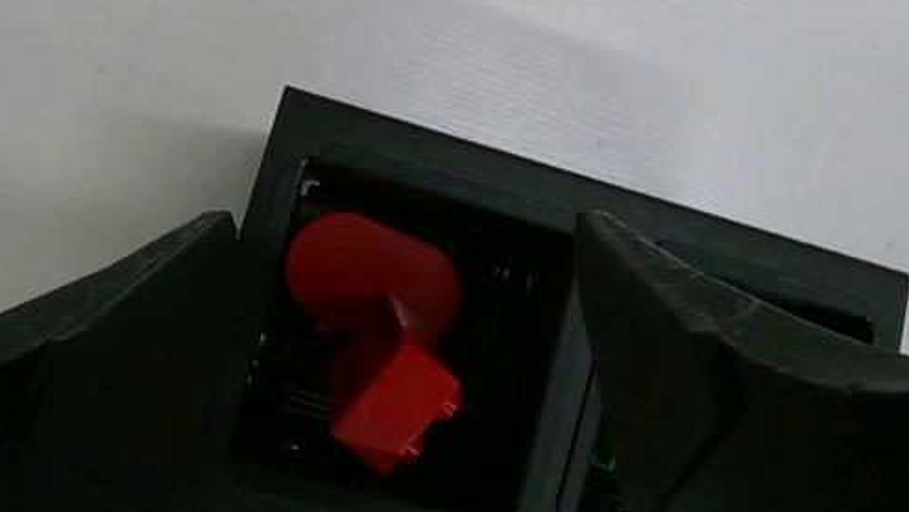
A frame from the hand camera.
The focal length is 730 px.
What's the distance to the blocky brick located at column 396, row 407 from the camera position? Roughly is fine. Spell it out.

seven inches

